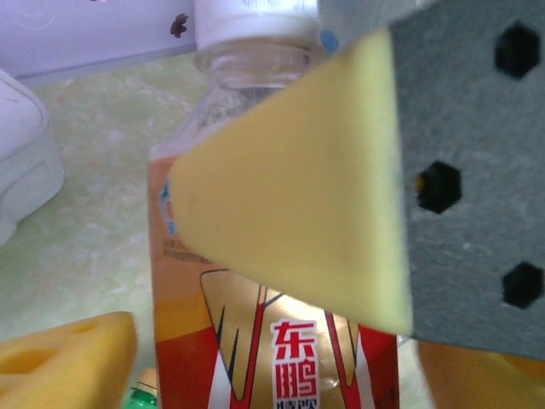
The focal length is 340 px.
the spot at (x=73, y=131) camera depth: 41 cm
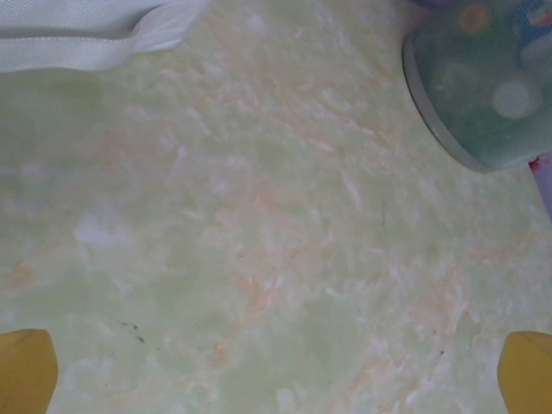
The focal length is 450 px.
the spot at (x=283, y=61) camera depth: 40 cm
